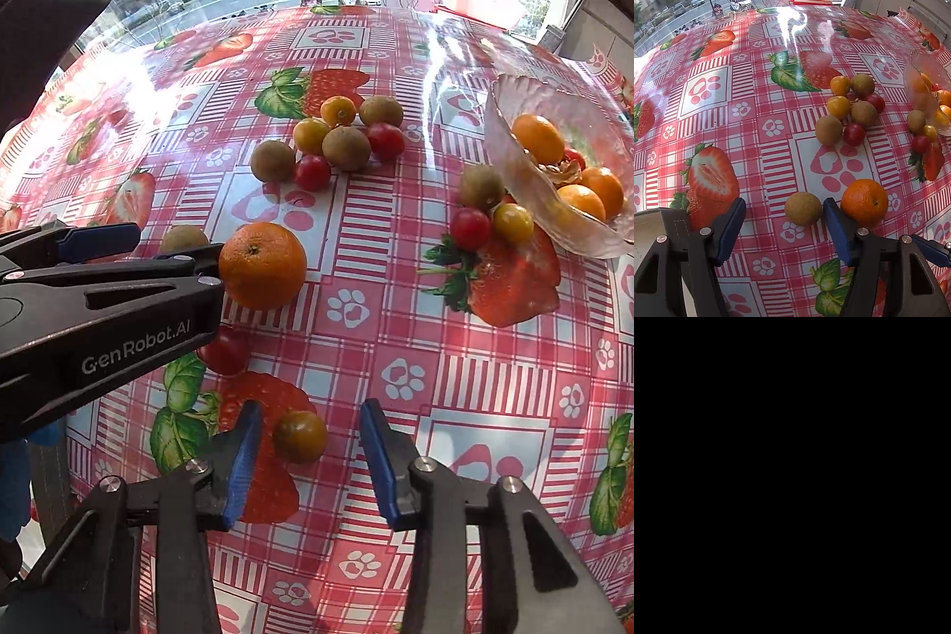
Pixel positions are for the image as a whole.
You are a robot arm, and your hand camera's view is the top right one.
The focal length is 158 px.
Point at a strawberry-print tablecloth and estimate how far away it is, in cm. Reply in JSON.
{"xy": [731, 128], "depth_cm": 14.8}
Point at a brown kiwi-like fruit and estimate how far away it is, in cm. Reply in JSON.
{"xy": [803, 208], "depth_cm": 10.4}
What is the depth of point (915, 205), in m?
0.116
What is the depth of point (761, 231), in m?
0.120
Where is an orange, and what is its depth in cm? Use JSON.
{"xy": [865, 202], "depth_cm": 9.4}
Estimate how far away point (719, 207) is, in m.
0.127
